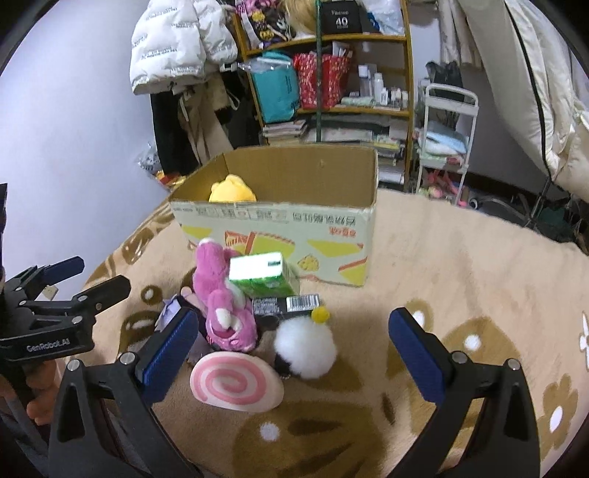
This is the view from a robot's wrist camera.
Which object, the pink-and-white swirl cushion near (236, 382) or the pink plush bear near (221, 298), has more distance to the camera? The pink plush bear
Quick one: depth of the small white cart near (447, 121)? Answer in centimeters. 70.3 centimetres
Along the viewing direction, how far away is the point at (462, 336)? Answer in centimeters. 18.5 centimetres
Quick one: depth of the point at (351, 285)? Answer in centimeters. 25.6 centimetres
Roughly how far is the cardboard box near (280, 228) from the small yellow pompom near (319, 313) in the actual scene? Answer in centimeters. 8.9 centimetres
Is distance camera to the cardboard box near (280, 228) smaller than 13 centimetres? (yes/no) No
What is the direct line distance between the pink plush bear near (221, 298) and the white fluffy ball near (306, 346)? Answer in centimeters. 8.7 centimetres
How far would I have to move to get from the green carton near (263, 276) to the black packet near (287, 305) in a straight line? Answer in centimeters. 3.7 centimetres
